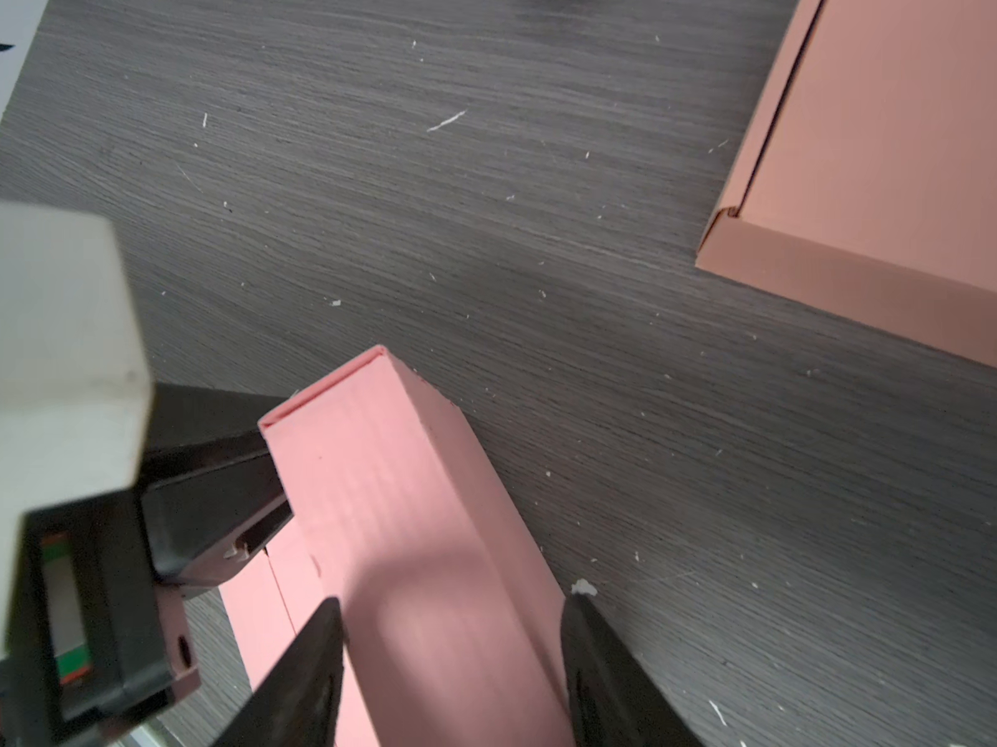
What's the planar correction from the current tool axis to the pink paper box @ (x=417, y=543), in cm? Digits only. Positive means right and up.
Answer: -0.8, 1.0
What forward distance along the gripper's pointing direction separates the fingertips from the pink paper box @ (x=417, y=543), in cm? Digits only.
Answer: 1.0
